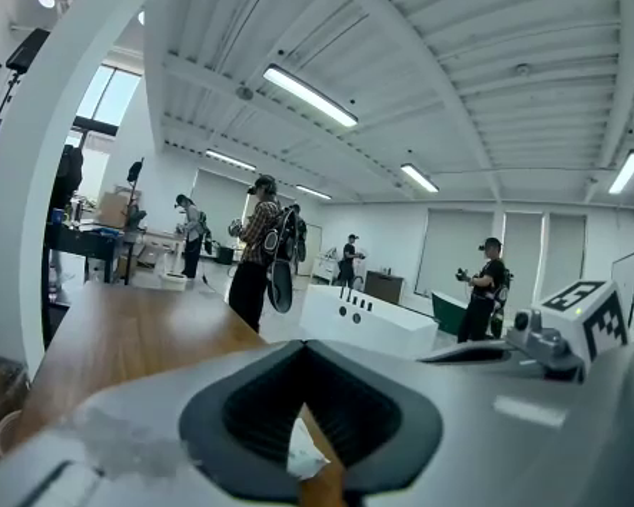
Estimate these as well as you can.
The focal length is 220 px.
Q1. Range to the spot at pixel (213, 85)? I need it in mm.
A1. The depth is 1902 mm.

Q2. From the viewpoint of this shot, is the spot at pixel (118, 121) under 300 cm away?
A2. no

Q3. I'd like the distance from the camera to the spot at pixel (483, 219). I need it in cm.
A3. Approximately 387.3 cm.

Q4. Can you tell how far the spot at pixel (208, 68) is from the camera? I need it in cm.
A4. About 182.0 cm.

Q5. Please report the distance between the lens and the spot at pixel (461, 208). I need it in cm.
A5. Around 412.6 cm.

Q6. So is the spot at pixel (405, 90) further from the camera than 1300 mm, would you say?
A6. yes

